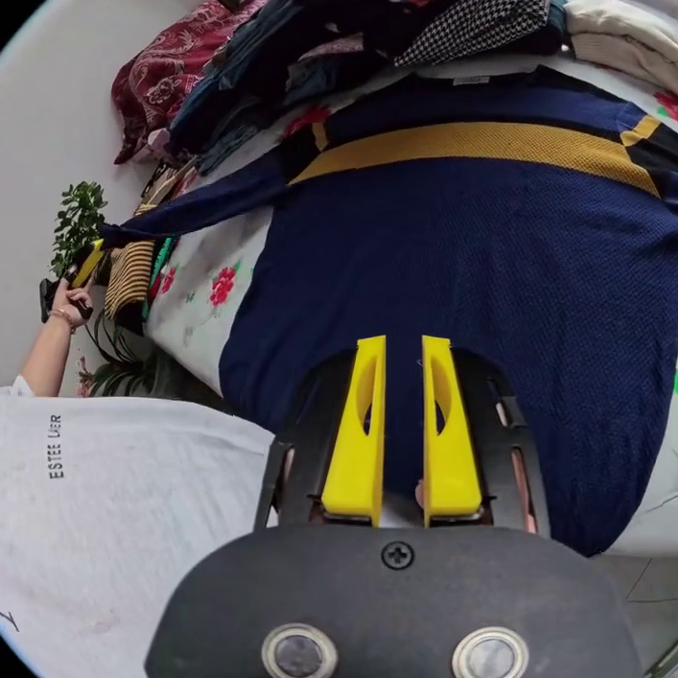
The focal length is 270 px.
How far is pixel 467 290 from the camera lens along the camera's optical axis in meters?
0.233

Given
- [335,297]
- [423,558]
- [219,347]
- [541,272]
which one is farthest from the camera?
[219,347]

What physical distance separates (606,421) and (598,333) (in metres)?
0.076

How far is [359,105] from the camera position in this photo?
420 millimetres

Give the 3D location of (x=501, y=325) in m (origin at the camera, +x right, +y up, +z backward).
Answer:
(0.142, 0.013, -0.208)

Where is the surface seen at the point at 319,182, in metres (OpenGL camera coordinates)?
(-0.039, 0.254, -0.403)

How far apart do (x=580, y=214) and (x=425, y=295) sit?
189mm

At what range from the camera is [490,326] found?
0.699 feet

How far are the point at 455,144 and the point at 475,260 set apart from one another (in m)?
0.188

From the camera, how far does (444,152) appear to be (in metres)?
0.286

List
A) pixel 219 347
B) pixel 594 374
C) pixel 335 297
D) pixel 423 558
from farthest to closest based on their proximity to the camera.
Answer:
pixel 219 347, pixel 335 297, pixel 594 374, pixel 423 558

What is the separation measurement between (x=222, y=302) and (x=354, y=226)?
0.292 meters

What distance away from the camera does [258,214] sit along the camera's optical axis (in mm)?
496

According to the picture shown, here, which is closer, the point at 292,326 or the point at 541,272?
the point at 541,272

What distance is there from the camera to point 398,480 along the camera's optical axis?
0.768 feet

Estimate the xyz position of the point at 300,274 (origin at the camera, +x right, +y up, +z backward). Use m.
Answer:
(-0.054, 0.088, -0.367)

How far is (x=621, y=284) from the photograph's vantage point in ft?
0.489

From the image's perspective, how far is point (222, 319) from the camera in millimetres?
467

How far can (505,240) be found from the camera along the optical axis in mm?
222

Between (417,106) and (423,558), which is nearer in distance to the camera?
(423,558)

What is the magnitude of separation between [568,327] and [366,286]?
211mm

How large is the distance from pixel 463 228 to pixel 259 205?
373mm

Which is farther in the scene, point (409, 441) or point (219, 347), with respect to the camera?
point (219, 347)
